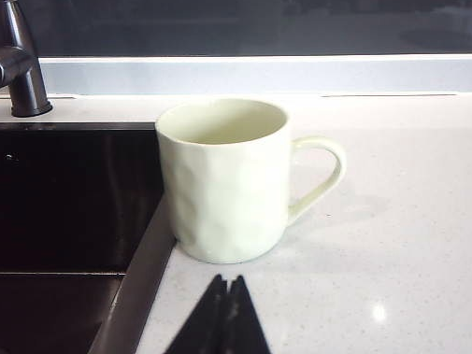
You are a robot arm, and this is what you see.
Input: Which side would I find the mug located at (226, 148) on relative to my fingers, left or right?
Output: left
Input: From the tips of the fingers, how far forward along the approach axis is the mug? Measure in inches. Number only.
Output: 5.4
